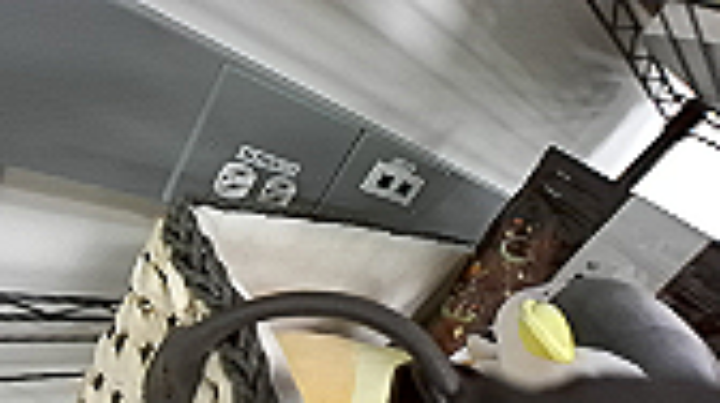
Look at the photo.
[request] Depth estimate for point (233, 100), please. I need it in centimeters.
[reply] 27.4 cm
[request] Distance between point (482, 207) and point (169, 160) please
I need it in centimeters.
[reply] 36.2 cm
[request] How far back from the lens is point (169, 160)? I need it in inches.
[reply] 11.0 in
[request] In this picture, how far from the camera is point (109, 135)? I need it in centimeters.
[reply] 25.1 cm
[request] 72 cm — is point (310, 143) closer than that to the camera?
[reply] Yes
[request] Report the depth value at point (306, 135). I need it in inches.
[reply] 12.4 in
